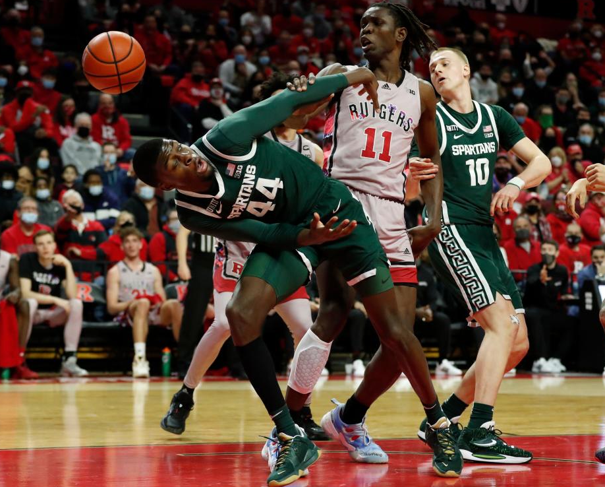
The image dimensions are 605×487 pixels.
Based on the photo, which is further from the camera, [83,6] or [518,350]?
[83,6]

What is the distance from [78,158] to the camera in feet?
42.5

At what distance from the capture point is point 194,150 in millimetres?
3890

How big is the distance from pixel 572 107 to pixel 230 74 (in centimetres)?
790

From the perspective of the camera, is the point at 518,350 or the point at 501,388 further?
the point at 501,388

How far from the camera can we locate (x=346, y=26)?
18.8m

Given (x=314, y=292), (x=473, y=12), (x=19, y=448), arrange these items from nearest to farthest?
(x=19, y=448) < (x=314, y=292) < (x=473, y=12)

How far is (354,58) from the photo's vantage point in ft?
61.0

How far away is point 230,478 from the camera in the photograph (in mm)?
3844

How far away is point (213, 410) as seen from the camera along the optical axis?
680cm

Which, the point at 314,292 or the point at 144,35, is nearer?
the point at 314,292

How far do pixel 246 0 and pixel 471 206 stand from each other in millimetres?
15053

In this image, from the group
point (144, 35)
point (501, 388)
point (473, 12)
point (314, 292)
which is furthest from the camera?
point (473, 12)

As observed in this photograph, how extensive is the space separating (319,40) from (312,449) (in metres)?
15.8

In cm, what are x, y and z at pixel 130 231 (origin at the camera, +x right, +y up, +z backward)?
(-198, 14, -1063)

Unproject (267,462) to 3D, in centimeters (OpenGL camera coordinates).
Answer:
(-16, -101, -426)

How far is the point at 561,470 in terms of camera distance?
13.2 ft

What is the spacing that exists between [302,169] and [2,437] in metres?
2.45

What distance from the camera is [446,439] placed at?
4.01 metres

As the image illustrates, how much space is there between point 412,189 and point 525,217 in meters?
8.36

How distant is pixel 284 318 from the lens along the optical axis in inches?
225

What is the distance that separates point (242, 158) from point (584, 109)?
53.3 feet

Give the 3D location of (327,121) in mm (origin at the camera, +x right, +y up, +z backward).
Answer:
(130, 625, -4740)
